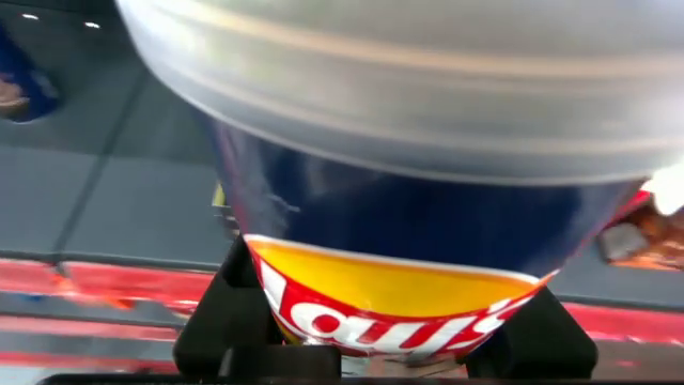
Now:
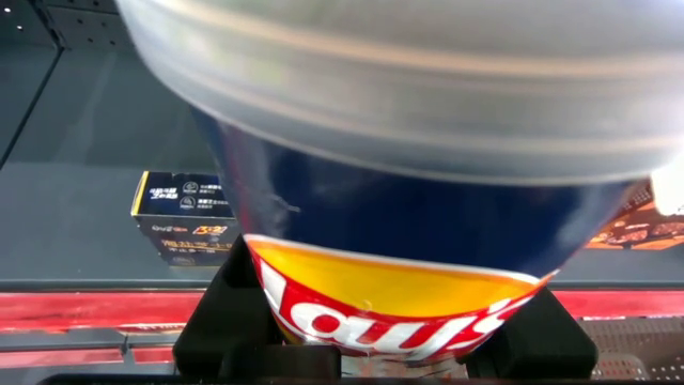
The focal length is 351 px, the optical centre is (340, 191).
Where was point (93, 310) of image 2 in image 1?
[167, 287]
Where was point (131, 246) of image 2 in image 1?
[201, 233]
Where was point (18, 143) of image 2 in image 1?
[111, 139]
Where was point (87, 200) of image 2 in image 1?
[164, 191]
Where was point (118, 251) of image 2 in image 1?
[189, 237]
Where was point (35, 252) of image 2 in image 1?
[123, 233]
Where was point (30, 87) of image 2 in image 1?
[121, 90]
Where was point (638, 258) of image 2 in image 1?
out of view
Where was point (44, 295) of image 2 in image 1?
[129, 270]
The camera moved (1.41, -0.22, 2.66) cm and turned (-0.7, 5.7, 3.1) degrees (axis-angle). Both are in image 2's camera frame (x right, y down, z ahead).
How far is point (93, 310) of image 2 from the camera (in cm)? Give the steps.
Match in image 1: (167, 287)
Lens distortion: small
Corrected for the turn = (167, 287) rotated by (0.7, -5.7, -3.1) degrees = (128, 298)
Shift in x = 128 − 93 = 35 px
Pixels from centre = 128 − 340 = -212 px
Depth = (focal length × move right − pixels from centre × move ahead) ÷ shift = (351 × 1.41 − (-212) × 2.66) ÷ 35 = (494.91 − (-563.92)) ÷ 35 = 1058.83 ÷ 35 = 30.3 cm
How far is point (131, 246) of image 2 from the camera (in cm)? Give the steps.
Match in image 1: (201, 233)
Lens distortion: small
Corrected for the turn = (201, 233) rotated by (0.7, -5.7, -3.1) degrees = (162, 239)
Shift in x = 162 − 131 = 31 px
Pixels from centre = 162 − 340 = -178 px
Depth = (focal length × move right − pixels from centre × move ahead) ÷ shift = (351 × 1.41 − (-178) × 2.66) ÷ 31 = (494.91 − (-473.48)) ÷ 31 = 968.39 ÷ 31 = 31.2 cm
